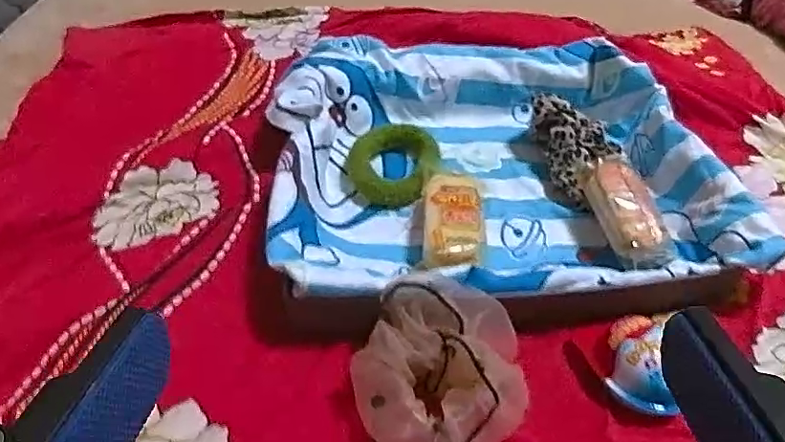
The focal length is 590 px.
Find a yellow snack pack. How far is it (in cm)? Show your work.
Location: (455, 220)
Opposite edges: (419, 221), (485, 224)
Span in pixels = √((485 - 419)² + (224 - 221)²) = 66 px
Real span ≈ 4.2 cm
Distance = focal length × real span / span in pixels = 590 × 4.2 / 66 = 37.5 cm
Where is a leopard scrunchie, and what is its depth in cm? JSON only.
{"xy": [570, 142], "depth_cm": 44.1}
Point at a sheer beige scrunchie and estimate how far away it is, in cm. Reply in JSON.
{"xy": [438, 386], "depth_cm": 28.6}
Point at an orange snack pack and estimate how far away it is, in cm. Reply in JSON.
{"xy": [629, 213], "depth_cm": 37.9}
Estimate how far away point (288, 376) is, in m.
0.304
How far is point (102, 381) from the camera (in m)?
0.081
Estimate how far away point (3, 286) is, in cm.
30.4
